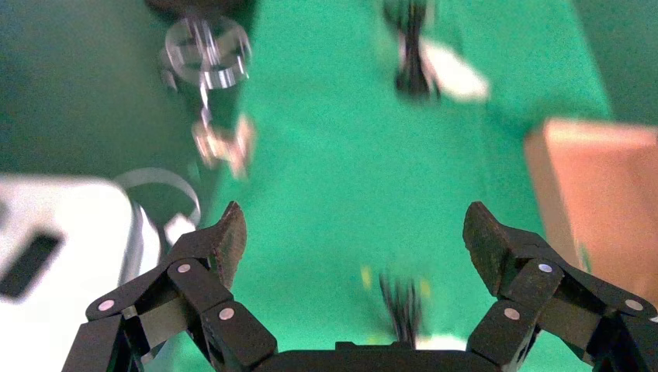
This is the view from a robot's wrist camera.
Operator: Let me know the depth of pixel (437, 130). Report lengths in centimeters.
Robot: 44.2 centimeters
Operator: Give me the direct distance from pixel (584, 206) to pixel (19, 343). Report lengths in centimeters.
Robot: 62.2 centimeters
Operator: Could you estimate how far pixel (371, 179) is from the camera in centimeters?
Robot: 39.8 centimeters
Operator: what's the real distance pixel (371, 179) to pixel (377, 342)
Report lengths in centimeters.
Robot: 17.6 centimeters
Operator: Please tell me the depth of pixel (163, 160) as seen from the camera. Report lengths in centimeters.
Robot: 37.6 centimeters
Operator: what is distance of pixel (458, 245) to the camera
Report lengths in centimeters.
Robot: 38.3 centimeters
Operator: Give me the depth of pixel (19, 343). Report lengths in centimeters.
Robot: 28.8 centimeters
